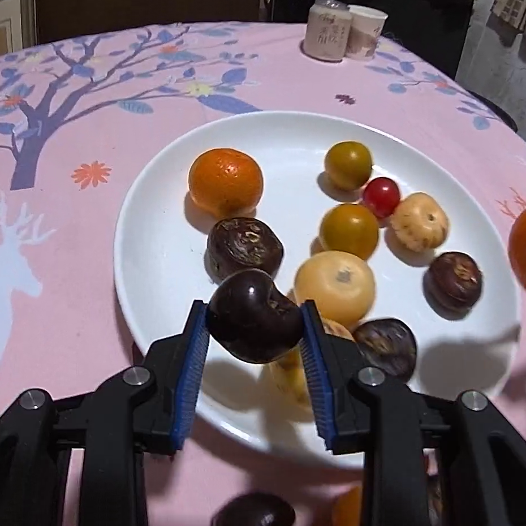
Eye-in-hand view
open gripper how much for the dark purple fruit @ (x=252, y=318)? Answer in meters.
around 0.032 metres
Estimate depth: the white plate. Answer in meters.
around 0.205 metres
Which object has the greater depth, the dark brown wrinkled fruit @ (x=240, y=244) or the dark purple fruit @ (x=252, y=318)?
the dark brown wrinkled fruit
